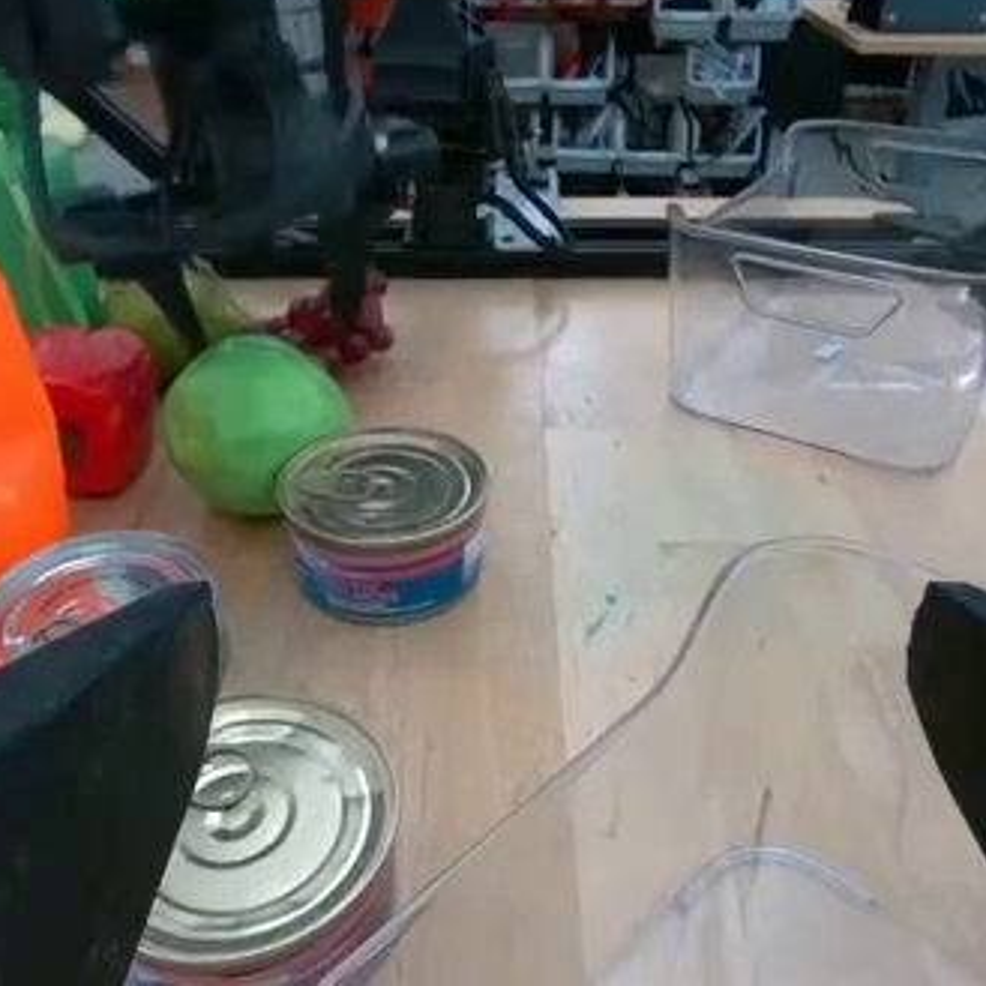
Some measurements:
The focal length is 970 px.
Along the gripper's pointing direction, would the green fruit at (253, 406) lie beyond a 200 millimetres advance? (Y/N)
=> Y
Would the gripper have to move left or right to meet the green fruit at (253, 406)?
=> left
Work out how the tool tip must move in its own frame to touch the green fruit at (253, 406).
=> 102 millimetres to the left; 69 millimetres down; 297 millimetres forward
